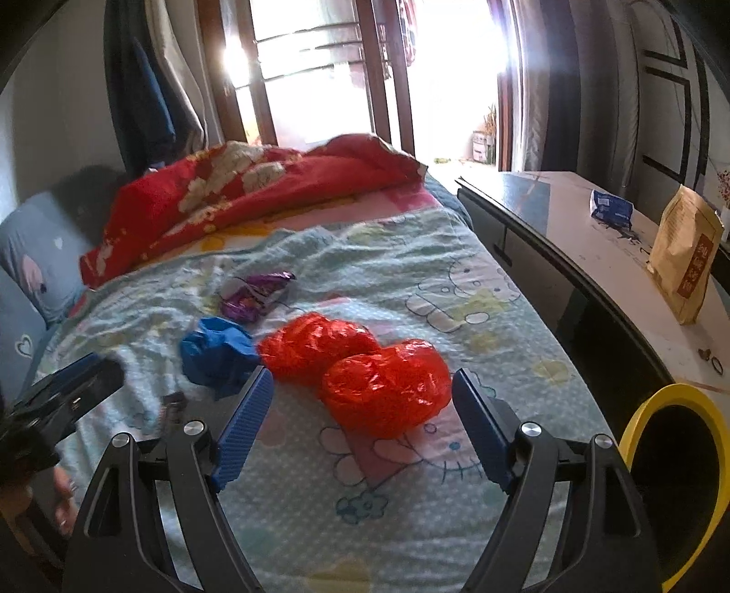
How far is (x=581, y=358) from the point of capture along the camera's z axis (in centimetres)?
49.2

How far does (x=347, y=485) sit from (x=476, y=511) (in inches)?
3.06

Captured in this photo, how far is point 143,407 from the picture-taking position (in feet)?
0.614

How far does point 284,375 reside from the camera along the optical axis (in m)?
0.189

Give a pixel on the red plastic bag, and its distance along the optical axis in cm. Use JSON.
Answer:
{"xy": [383, 388], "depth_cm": 14.3}

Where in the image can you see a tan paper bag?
(685,260)

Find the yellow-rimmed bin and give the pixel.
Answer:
[671,465]

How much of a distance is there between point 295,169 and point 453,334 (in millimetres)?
450

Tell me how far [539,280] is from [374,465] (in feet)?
2.209

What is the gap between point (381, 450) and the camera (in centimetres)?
15.4

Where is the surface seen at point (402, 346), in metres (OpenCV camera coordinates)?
(0.023, 0.027, 0.162)

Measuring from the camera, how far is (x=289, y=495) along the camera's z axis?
0.137m

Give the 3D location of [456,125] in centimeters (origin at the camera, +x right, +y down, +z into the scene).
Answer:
(91.6, -171.4, 225.4)

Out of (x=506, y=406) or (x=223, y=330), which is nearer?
(x=506, y=406)

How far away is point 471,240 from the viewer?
0.318 meters

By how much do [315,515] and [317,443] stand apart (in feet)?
0.162

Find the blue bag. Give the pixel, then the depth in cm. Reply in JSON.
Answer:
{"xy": [215, 351], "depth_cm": 18.7}

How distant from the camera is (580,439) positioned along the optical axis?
4.97 inches

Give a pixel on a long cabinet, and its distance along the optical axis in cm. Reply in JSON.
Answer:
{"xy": [593, 256], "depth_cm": 48.4}

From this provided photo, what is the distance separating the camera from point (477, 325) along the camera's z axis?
0.719 ft

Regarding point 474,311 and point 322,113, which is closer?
point 474,311

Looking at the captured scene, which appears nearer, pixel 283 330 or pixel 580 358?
pixel 283 330

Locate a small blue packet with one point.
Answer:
(612, 210)
